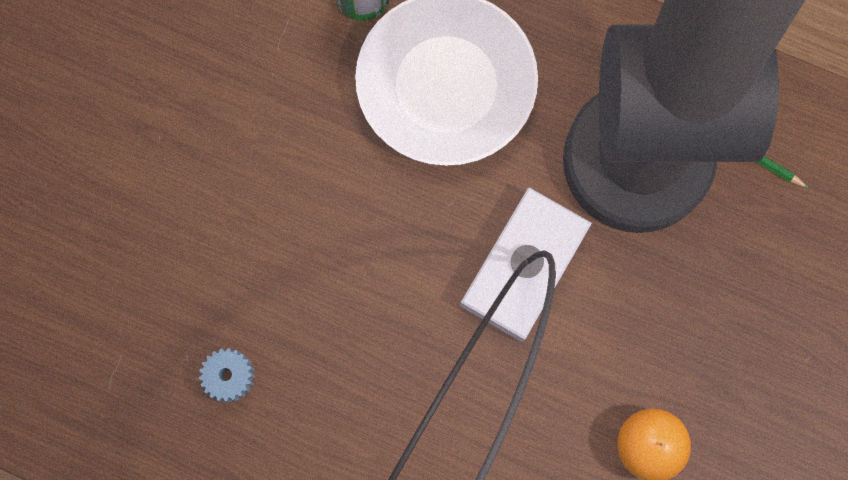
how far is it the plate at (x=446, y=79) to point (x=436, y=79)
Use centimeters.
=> 1.0
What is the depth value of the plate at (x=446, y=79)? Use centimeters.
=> 106.0
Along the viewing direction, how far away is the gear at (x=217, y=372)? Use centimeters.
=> 98.8
